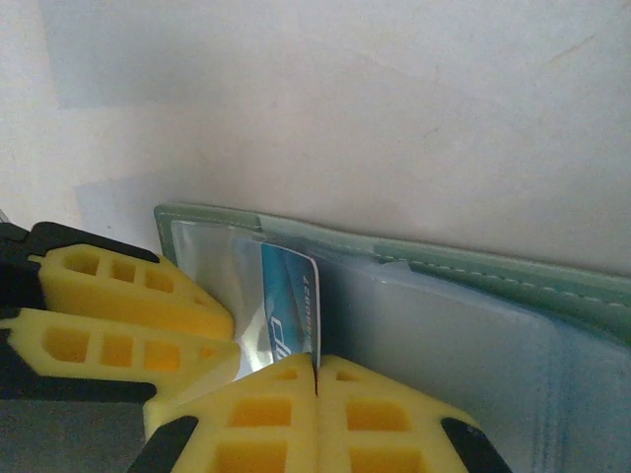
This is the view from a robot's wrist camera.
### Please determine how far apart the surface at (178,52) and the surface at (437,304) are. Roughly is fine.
11 centimeters

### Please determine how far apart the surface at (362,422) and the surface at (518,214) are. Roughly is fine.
5 centimeters

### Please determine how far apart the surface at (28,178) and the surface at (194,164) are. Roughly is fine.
25 centimeters

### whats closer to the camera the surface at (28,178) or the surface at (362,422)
the surface at (362,422)

